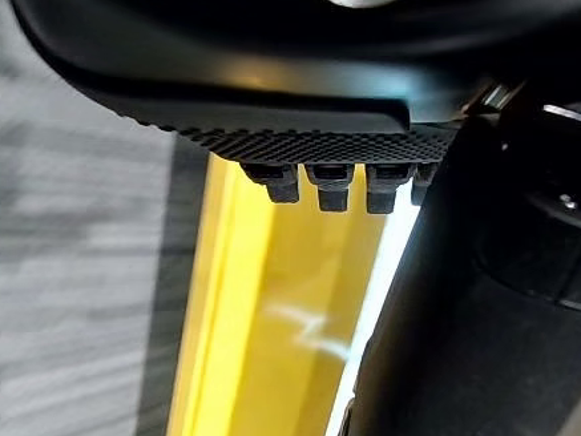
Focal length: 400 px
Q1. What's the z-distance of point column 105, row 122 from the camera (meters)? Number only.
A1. 0.668

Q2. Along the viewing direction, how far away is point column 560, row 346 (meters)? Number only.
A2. 0.051

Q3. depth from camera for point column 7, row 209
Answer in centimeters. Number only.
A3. 62.5

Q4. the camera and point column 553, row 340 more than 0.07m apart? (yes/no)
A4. No.

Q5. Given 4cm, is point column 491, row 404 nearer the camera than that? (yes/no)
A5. No.

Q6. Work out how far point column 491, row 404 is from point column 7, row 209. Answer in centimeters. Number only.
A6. 70.1

